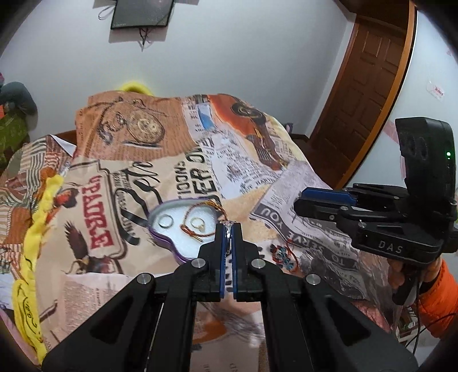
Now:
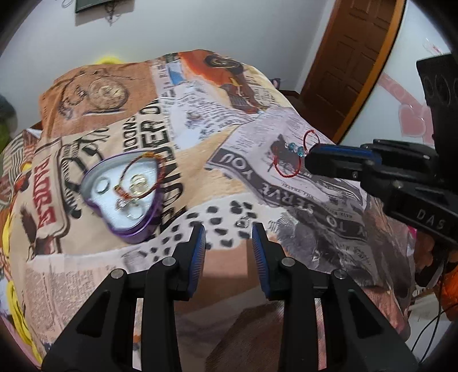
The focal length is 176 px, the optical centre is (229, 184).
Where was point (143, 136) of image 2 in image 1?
[194, 183]
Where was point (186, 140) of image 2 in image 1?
[230, 192]
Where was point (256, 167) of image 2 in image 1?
[284, 219]
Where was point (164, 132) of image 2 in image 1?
[211, 182]
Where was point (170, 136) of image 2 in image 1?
[216, 185]
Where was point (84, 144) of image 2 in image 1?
[133, 177]
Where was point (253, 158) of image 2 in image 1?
[282, 212]
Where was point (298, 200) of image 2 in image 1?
[312, 243]
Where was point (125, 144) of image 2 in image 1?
[178, 188]
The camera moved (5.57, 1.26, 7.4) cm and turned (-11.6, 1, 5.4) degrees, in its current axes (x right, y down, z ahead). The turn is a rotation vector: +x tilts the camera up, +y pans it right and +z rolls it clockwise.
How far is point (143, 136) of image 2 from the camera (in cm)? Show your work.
Match in image 1: (194, 183)
Lens distortion: too large to triangulate
Depth by eye ≈ 23.4 cm
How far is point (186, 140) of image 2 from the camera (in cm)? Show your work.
Match in image 1: (230, 192)
Lens distortion: small
Corrected for the turn = (230, 192) rotated by (11.6, -1, -5.4) degrees = (226, 156)
Parallax in x = 226 - 186 = 40 px
Pixels from centre = 226 - 229 = -3 px
Depth = (focal length * move right - pixels from centre * move ahead) / parallax = (176 * 5.57 - (-3) * 7.4) / 40 = (980.32 - (-22.2)) / 40 = 1002.52 / 40 = 25.1 cm
